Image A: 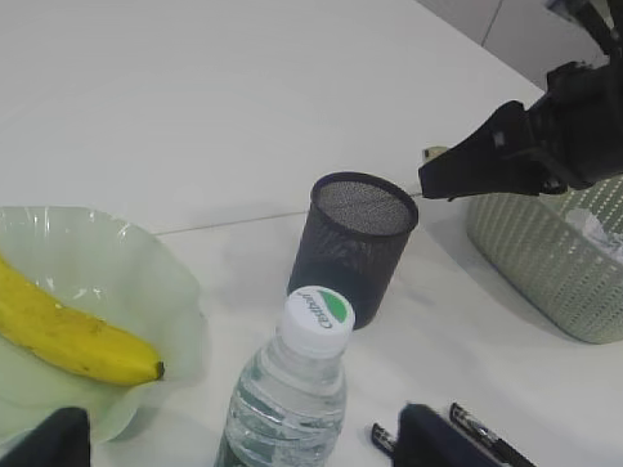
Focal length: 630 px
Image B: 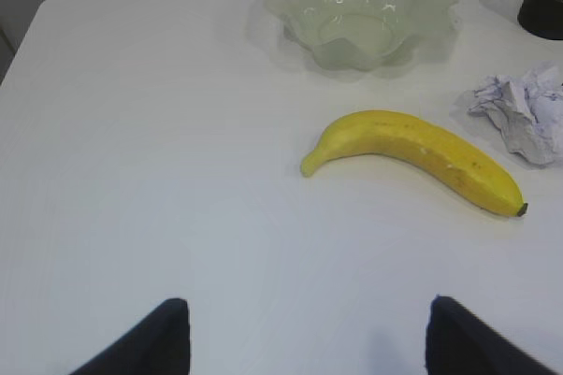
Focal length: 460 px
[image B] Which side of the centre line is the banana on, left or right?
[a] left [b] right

[b] right

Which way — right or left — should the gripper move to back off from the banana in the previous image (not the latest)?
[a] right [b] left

[a] right

